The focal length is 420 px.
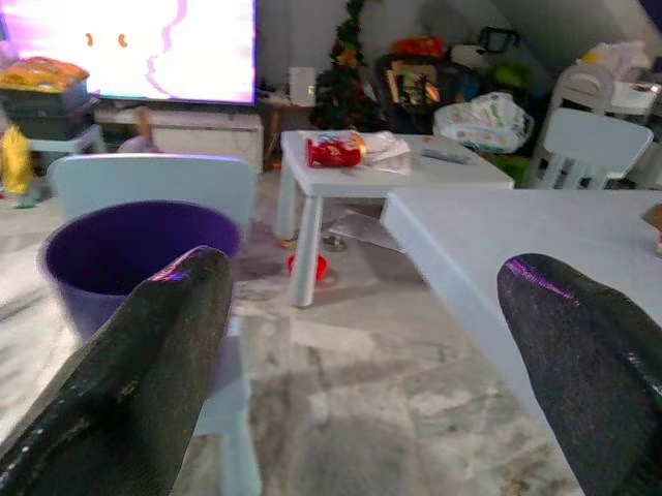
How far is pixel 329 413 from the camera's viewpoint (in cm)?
104.5

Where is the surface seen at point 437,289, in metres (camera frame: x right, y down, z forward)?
(0.098, 0.045, 0.379)

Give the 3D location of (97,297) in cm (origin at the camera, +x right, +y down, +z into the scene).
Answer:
(-28.0, 6.9, 50.7)

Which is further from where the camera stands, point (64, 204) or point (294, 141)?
point (294, 141)

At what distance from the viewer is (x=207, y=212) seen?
0.755 metres

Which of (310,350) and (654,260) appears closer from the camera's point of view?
(654,260)

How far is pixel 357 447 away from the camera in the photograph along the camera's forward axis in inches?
38.31

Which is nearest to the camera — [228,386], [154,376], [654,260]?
[154,376]

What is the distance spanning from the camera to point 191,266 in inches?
3.37

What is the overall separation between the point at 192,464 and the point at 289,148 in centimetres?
95.2

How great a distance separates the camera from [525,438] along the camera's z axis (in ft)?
3.400

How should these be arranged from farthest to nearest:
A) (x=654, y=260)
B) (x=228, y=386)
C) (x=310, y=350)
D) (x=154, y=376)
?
(x=310, y=350)
(x=228, y=386)
(x=654, y=260)
(x=154, y=376)

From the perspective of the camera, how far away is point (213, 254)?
3.83 inches

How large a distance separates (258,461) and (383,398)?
0.355 m

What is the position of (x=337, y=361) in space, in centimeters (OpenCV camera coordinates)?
(2.5, 34.6, 119.8)

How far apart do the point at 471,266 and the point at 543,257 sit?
286 mm

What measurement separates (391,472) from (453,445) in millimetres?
178

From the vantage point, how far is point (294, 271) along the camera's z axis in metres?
1.329

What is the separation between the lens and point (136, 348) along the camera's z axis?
0.200 feet

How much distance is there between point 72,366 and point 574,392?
84mm

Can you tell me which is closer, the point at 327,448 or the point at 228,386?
the point at 228,386

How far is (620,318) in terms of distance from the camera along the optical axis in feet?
0.224

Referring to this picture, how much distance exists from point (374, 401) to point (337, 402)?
99 millimetres
